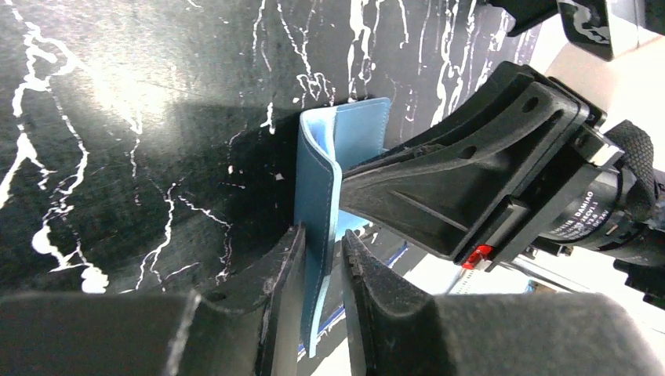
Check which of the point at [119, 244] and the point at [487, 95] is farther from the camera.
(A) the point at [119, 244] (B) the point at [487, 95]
B
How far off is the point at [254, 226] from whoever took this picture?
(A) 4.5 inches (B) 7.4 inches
B
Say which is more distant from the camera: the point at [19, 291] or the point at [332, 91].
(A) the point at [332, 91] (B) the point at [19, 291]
A
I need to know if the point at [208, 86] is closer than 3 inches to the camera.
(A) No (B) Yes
A
